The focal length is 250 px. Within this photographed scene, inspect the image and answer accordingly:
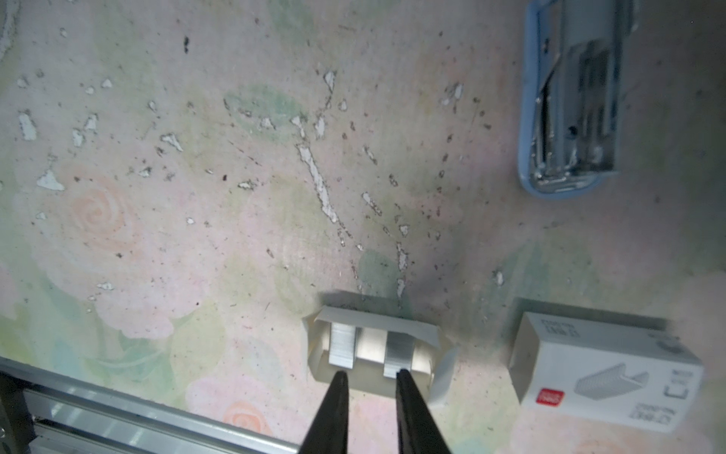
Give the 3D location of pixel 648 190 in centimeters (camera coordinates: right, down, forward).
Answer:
(9.9, -1.6, 9.1)

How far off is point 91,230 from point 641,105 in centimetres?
24.3

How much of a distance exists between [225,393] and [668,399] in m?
0.20

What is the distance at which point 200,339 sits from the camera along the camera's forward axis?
0.14 m

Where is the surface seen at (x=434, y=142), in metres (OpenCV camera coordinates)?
(0.025, -0.034, 0.097)

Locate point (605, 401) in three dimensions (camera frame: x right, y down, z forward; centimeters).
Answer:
(8.9, 5.8, 9.6)

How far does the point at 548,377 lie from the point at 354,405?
92 mm

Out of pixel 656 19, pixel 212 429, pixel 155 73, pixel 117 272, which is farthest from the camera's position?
pixel 212 429

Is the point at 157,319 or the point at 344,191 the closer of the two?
the point at 344,191

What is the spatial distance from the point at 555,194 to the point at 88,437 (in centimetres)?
31.8

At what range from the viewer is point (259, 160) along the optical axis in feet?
0.36

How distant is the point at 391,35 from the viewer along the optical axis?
90mm

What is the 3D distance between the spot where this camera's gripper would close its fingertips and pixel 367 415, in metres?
0.06

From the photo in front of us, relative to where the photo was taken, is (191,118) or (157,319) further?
(157,319)

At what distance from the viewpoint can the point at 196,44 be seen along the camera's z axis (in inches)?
3.97

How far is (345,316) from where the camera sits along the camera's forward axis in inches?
4.52

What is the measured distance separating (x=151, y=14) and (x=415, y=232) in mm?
132

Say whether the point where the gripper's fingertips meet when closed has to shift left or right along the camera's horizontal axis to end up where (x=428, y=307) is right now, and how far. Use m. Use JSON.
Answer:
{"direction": "right", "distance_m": 0.028}

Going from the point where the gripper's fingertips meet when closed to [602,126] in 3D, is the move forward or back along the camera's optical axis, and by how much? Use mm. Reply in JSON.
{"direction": "back", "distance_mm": 17}

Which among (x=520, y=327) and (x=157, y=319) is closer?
(x=520, y=327)

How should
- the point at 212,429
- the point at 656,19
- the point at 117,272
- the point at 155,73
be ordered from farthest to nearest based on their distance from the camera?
the point at 212,429 > the point at 117,272 > the point at 155,73 > the point at 656,19

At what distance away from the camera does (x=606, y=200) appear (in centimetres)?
9.4

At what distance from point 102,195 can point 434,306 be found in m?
0.17

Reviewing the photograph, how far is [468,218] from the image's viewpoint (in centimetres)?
10.3

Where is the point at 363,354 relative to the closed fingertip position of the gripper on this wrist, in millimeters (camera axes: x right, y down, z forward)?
(-2, 2, 27)

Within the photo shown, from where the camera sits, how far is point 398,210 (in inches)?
4.17

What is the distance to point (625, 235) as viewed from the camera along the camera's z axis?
9.6 cm
